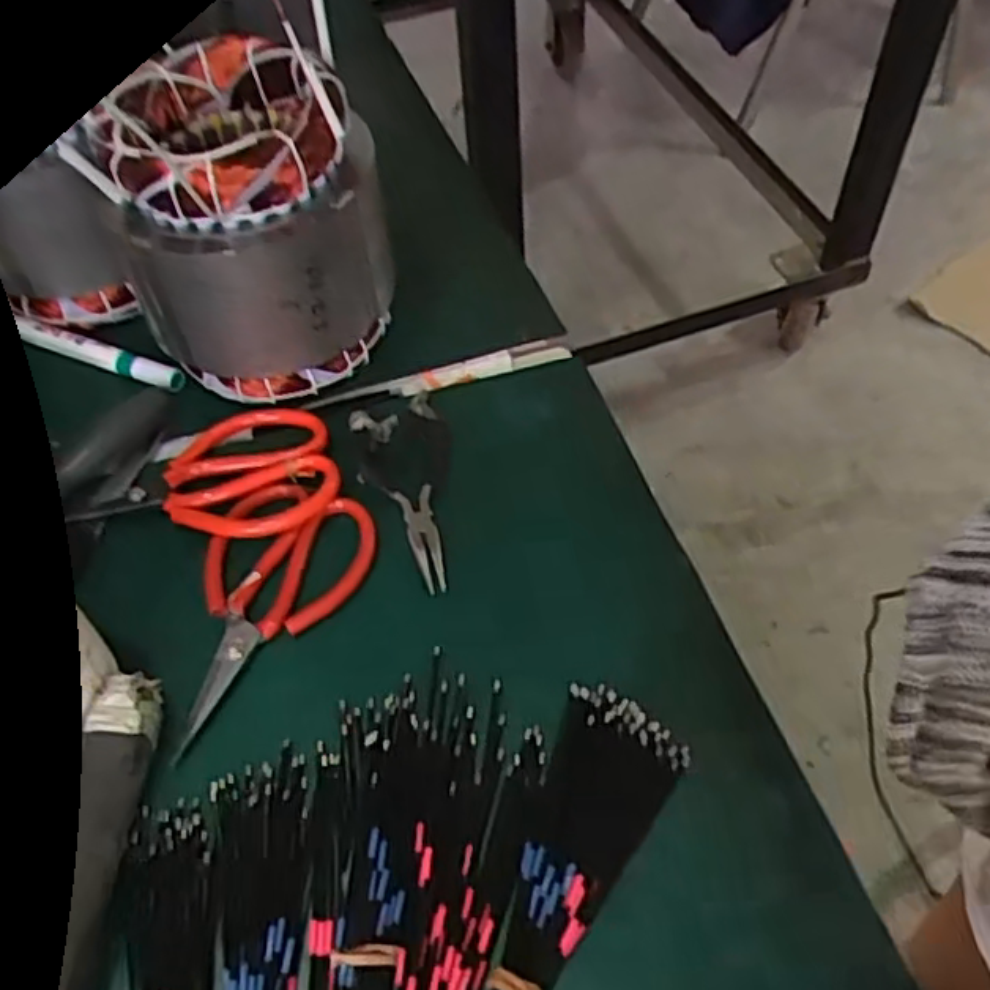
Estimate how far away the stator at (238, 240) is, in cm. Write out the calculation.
Opposite edges: (198, 39), (308, 396)
True size ≈ 21.0 cm
Size in pixels = √((308 − 198)² + (396 − 39)²) = 374 px
Focal length ≈ 970 px
Depth = focal length × true size / size in pixels = 970 × 21.0 / 374 = 54.5 cm
